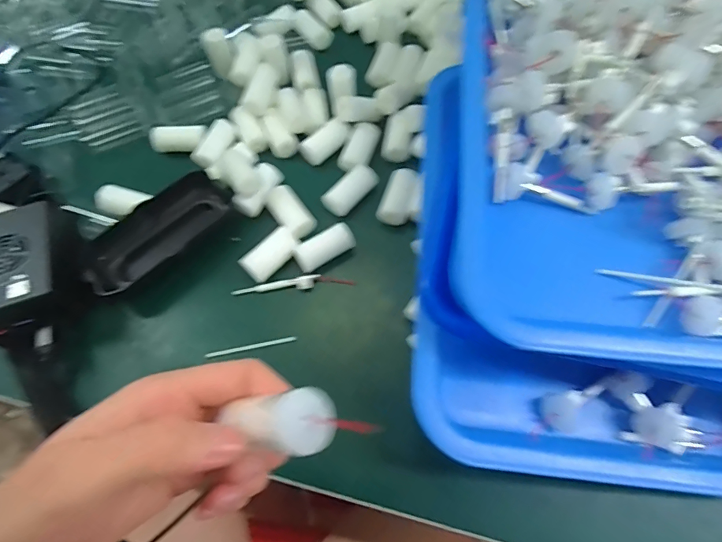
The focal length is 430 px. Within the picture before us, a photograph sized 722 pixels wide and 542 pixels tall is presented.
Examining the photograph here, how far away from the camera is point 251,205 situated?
330 mm

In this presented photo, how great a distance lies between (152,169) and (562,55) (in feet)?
1.109

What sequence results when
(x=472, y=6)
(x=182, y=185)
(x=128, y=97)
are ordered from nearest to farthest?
(x=472, y=6) → (x=182, y=185) → (x=128, y=97)

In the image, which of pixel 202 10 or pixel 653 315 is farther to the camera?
pixel 202 10

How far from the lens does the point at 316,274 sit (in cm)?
31.2

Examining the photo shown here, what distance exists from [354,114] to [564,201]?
0.186 meters

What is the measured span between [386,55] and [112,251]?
286 millimetres

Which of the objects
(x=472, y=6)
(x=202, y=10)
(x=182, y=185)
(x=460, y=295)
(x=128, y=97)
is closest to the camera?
(x=460, y=295)

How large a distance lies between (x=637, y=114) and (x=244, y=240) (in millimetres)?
270

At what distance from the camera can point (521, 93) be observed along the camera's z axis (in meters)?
0.239

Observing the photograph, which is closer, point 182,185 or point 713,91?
point 713,91

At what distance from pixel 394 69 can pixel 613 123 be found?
8.35 inches

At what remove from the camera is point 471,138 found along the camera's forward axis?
238 mm

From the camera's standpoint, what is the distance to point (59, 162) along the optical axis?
1.219ft

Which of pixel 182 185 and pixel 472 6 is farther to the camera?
pixel 182 185

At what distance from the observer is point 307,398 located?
5.91 inches

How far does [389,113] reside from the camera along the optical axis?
36.0 cm

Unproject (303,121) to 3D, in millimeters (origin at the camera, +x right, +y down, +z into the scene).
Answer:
(-49, -127, 362)

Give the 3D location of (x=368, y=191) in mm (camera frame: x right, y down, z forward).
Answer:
(6, -63, 337)

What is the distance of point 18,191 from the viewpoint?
0.343m

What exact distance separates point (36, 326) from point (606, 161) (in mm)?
367

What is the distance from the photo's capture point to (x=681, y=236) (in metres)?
0.235

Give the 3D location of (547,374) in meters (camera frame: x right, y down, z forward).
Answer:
(0.111, 0.061, 0.253)
